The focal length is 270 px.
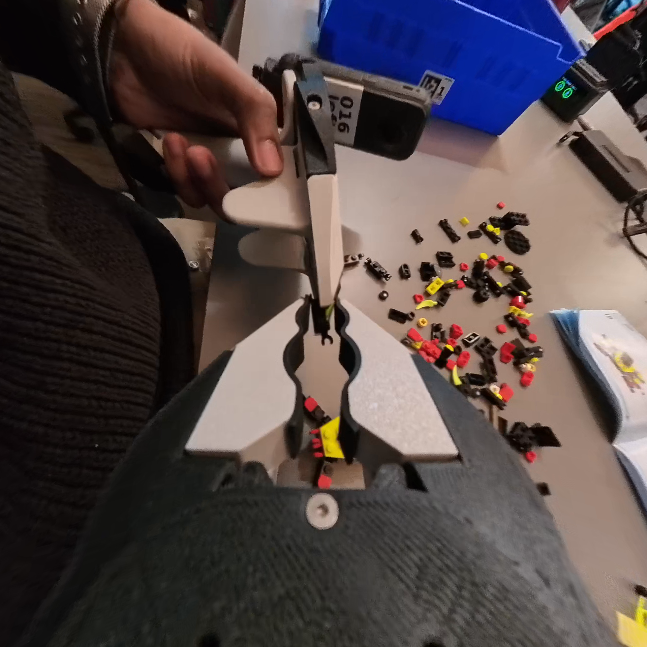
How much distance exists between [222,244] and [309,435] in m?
0.162

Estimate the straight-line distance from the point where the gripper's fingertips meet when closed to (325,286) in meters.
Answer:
0.021

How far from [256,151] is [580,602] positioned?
0.179 m

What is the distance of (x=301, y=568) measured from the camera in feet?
0.141

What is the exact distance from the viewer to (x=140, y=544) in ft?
0.149

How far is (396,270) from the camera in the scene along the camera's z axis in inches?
10.07

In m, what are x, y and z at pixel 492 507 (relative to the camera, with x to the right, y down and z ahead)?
(0.034, 0.037, 0.054)

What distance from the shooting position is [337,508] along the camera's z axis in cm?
5.1

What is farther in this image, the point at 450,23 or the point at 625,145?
the point at 625,145

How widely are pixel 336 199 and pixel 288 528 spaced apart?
0.429ft

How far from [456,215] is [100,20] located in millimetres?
315

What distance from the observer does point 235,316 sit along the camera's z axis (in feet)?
0.660

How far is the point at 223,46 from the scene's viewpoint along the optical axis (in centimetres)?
48.6

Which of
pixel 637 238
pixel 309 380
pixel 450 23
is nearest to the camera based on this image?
pixel 309 380

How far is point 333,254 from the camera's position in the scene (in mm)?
133

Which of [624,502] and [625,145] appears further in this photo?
[625,145]

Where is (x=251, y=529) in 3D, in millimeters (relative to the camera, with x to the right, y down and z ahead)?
(-13, 36, 47)

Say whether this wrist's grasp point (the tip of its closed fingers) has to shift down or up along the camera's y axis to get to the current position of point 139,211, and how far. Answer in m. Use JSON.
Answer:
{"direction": "up", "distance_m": 0.078}

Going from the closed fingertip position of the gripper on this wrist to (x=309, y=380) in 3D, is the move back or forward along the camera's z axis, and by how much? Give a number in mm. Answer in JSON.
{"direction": "forward", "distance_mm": 44}

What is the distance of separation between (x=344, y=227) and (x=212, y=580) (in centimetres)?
25.8

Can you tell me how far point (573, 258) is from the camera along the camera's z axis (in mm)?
329

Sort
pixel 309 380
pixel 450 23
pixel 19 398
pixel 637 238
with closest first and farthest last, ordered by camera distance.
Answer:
pixel 19 398
pixel 309 380
pixel 450 23
pixel 637 238

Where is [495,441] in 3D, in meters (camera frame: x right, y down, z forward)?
(0.042, 0.029, 0.066)

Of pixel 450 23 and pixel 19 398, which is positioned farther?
pixel 450 23

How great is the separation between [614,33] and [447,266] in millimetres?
535

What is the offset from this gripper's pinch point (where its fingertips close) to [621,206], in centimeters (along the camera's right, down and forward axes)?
(44.8, -16.2, 25.5)

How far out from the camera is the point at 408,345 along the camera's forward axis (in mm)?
227
